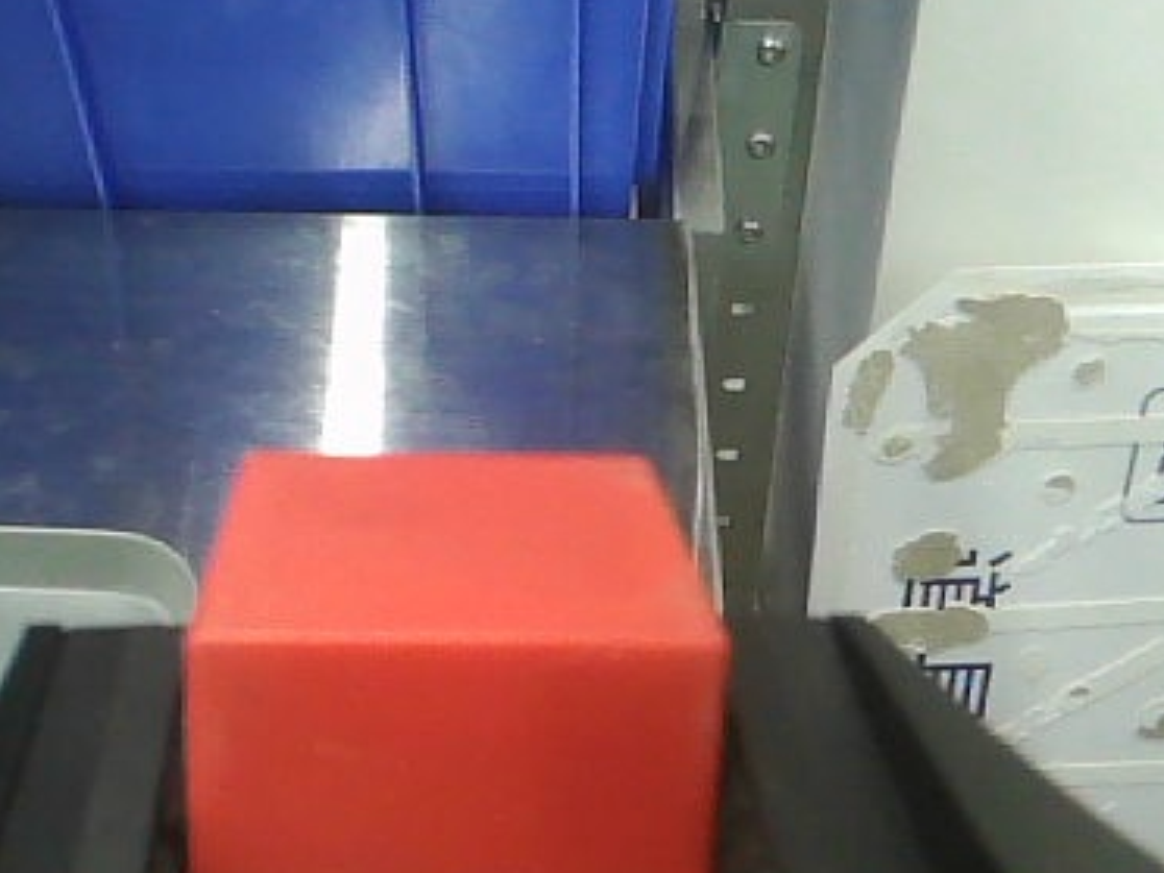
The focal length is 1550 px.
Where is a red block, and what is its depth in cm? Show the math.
Position in the image: (461, 655)
Edge pixels: (189, 772), (714, 772)
Size in the image = 714 - 189 = 525 px
Physical size ≈ 3.3 cm
Distance = focal length * physical size / size in the image = 1550 * 3.3 / 525 = 9.7 cm
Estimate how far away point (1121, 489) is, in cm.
94.2
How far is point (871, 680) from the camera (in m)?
0.101
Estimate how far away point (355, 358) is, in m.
0.554
